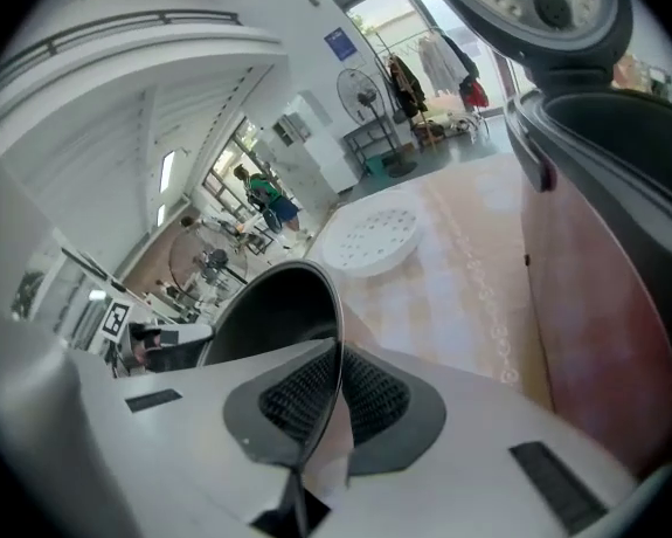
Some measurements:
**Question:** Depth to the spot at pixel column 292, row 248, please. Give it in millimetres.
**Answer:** The spot at pixel column 292, row 248 sits about 3092 mm away.

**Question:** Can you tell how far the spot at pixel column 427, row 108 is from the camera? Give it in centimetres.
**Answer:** That's 154.5 cm.

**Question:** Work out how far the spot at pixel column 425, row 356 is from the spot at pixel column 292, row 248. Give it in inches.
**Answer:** About 120.7 in.

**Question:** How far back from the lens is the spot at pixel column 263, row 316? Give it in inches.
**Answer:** About 7.6 in.

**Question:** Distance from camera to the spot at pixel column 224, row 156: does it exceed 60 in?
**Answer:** Yes

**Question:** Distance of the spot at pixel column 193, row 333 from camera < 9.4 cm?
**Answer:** No

